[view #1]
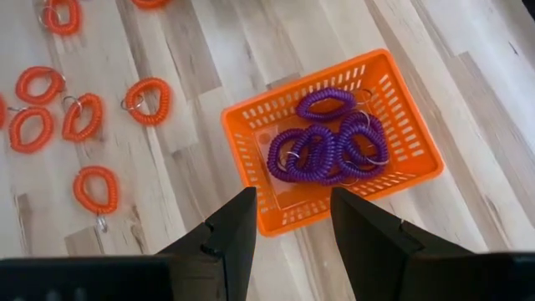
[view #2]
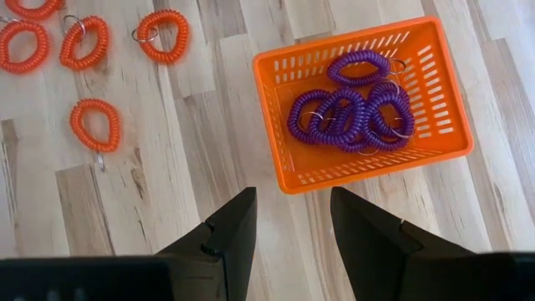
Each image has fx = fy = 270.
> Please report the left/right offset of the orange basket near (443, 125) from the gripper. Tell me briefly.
Estimate: 5.3 inches to the right.
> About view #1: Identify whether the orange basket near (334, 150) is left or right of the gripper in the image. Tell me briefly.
Right.
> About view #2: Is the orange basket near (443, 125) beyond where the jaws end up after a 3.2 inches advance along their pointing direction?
Yes.
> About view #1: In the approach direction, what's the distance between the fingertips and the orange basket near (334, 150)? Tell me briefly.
Around 5.1 inches forward.
